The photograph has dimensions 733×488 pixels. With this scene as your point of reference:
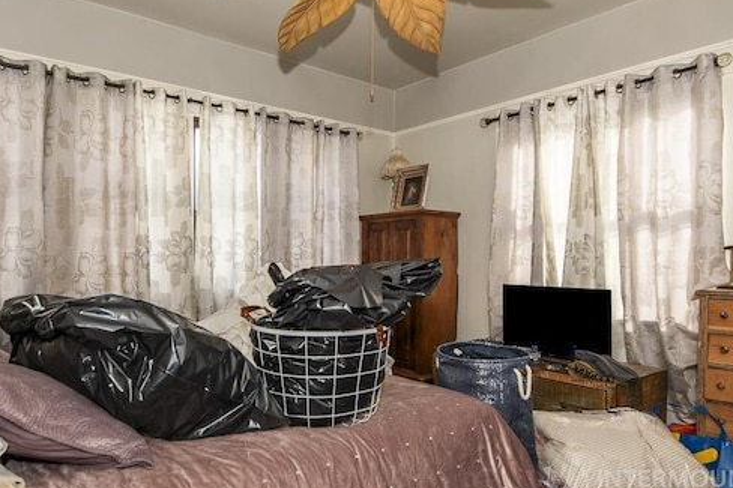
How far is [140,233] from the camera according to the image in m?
3.33

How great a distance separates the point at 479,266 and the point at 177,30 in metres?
2.86

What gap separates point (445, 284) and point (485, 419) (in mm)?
2632

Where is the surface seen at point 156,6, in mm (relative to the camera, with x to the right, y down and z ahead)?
(-1365, -1543, 3333)

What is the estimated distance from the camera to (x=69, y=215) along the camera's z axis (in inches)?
121

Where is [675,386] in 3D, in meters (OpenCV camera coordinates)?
(1.73, 0.81, 3.10)

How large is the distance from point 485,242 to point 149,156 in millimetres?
2582

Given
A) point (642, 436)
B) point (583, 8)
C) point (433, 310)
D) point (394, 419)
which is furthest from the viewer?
point (433, 310)

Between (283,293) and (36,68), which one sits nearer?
(283,293)

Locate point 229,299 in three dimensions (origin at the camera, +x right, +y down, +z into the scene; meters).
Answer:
(-1.00, 0.40, 3.71)

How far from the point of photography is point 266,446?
123 cm

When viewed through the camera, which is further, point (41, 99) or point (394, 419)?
point (41, 99)

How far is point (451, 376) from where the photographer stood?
6.48 feet

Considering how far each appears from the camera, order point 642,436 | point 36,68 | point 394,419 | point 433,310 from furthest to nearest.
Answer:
point 433,310
point 36,68
point 642,436
point 394,419

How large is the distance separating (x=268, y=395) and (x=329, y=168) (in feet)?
10.4

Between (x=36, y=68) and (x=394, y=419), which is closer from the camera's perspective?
(x=394, y=419)

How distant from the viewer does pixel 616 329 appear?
11.2 feet

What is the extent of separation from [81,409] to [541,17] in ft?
11.8

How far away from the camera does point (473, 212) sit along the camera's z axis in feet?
14.1

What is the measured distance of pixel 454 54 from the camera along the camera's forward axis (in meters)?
4.19

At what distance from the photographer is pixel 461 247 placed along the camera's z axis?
4.39m

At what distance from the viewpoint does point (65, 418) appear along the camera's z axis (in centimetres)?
104

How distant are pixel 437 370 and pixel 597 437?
2.80ft
